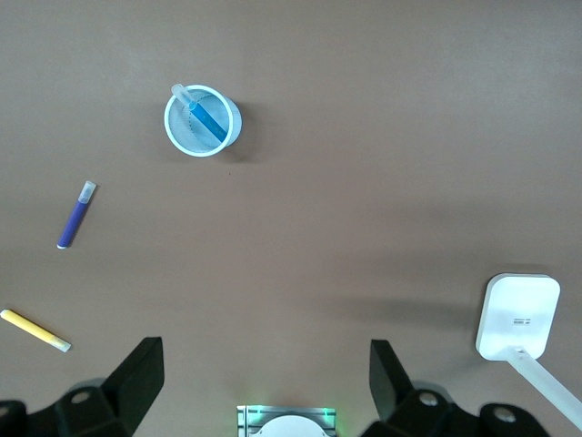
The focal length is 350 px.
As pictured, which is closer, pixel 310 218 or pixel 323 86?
pixel 323 86

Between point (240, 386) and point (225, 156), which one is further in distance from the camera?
point (240, 386)

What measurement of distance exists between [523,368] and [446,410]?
0.621 m

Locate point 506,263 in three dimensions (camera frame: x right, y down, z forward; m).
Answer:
(0.370, 0.075, 0.604)

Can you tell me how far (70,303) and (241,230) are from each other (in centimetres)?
35.1

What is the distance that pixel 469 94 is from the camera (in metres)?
0.531

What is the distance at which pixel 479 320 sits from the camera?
0.635 meters

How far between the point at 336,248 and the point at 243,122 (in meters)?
0.256

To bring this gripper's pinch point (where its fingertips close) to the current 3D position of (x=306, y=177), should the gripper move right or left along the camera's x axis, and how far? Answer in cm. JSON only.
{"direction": "right", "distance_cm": 3.3}

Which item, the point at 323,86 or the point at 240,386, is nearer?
the point at 323,86

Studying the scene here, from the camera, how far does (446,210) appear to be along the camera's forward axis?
0.581 metres

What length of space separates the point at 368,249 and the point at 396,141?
184 mm

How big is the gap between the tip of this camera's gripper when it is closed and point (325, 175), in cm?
43.0

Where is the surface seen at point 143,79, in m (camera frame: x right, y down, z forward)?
(-0.229, -0.214, 0.534)

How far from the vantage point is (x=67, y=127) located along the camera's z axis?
555 mm

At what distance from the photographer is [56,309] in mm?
644

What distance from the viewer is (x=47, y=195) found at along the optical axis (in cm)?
58.6

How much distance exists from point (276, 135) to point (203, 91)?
13.2cm

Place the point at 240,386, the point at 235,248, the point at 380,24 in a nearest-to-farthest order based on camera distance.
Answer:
the point at 380,24
the point at 235,248
the point at 240,386

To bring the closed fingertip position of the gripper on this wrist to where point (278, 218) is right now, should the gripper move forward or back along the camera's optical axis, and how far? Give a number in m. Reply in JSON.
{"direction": "forward", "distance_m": 0.426}

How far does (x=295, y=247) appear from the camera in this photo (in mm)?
603

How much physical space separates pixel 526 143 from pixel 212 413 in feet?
2.464

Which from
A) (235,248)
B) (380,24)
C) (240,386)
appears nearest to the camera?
(380,24)

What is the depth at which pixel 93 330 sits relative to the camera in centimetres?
65.5

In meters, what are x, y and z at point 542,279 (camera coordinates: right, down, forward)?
(0.423, 0.102, 0.592)

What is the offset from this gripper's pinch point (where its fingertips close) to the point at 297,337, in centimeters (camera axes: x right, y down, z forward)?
(1.9, 15.7, 48.7)

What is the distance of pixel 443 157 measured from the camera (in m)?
0.558
